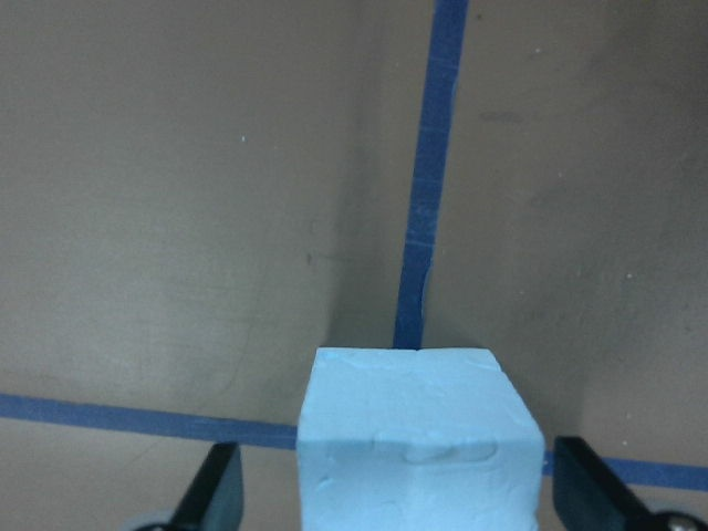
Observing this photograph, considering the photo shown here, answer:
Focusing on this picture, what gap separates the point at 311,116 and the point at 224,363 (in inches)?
3.57

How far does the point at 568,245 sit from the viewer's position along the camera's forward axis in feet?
0.558

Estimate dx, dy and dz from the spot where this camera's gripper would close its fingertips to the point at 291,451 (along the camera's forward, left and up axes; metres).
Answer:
(0.030, 0.036, -0.011)

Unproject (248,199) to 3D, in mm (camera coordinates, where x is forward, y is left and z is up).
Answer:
(170, 36, 22)

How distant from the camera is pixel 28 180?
171 mm

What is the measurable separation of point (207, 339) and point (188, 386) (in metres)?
0.020

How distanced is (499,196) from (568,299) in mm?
43

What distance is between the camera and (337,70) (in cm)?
16.0

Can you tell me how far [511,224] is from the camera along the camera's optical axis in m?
0.169

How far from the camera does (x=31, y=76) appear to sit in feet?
0.536

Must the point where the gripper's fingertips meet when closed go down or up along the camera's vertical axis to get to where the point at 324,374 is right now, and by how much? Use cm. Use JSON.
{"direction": "up", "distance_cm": 2.5}

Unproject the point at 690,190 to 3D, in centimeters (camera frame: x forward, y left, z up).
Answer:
(16.5, -10.8, 2.4)

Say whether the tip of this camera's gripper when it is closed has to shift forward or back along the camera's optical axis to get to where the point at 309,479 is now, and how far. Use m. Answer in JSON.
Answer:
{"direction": "back", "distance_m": 0.034}

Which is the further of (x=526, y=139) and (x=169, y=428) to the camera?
(x=169, y=428)

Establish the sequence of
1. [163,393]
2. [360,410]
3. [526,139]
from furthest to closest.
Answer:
[163,393] > [526,139] > [360,410]

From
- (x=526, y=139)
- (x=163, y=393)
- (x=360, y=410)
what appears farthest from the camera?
(x=163, y=393)

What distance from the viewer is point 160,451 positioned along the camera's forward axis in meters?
0.192

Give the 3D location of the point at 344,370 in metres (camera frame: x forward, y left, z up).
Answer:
(0.158, 0.004, -0.032)

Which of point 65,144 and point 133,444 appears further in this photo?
point 133,444

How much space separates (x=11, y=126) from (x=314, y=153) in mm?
100

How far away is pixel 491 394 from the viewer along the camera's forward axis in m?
0.145

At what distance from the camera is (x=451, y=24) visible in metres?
0.156

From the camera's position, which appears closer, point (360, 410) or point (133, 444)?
point (360, 410)

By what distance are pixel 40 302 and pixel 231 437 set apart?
0.083 metres

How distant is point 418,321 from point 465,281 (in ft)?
0.069

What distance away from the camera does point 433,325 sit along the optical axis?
178 mm

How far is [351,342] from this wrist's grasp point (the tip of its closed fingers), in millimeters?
39
